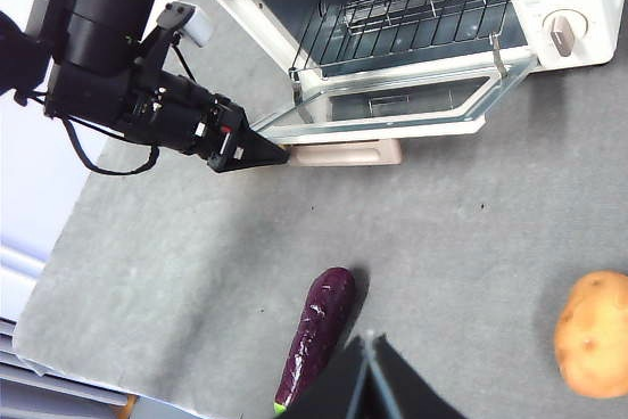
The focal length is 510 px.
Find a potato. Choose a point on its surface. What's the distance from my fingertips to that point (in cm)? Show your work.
Where the fingertips would meet: pixel (372, 346), depth ≈ 13.4 cm
Potato: pixel (606, 333), depth ≈ 34.8 cm
Ahead = object depth − fingertip depth = 34.8 − 13.4 = 21.4 cm
Right of the fingertips ≈ 15.8 cm
Down from the fingertips ≈ 3.2 cm
Straight-line distance = √(ahead² + right² + down²) = √(21.4² + 15.8² + 3.2²) = 26.8 cm
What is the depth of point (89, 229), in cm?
85.7
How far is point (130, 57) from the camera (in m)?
0.420
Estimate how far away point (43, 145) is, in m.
1.495
